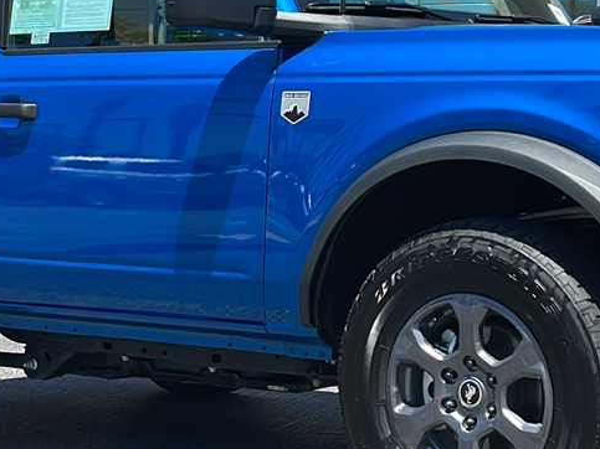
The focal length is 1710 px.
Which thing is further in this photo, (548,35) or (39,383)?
(39,383)

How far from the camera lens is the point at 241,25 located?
4.92 m

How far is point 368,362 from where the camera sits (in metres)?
4.80

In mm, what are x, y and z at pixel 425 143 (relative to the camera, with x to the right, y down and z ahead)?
(347, -225, 4716)

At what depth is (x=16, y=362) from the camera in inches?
243

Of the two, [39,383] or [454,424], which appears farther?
[39,383]

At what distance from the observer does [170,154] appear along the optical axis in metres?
5.34

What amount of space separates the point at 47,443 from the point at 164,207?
5.20 feet

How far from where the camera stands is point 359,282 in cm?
522

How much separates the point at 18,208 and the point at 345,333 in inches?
55.9

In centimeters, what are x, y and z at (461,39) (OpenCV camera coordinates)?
(45, -52, 478)

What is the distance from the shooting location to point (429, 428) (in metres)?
4.73

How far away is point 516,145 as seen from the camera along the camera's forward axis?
455 centimetres

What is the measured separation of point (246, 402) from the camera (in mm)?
7682

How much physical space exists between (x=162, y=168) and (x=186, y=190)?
121 mm

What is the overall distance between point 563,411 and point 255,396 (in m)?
3.61

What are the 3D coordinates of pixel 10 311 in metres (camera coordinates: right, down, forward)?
(-1.00, 0.30, 5.98)

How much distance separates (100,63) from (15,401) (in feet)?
8.49

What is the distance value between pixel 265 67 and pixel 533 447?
1.45 meters

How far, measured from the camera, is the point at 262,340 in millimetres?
5312
